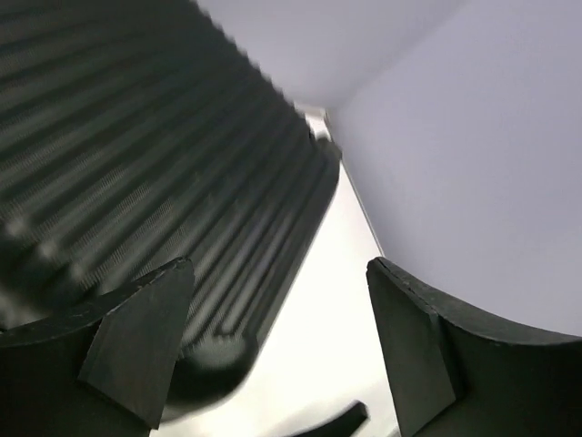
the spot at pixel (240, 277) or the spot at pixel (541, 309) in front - The spot at pixel (240, 277).
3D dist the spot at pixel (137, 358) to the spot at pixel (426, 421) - 8 cm.
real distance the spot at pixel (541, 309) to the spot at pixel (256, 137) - 66 cm.
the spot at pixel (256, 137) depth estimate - 35 cm.
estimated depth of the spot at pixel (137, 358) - 10 cm.
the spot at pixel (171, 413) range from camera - 23 cm.
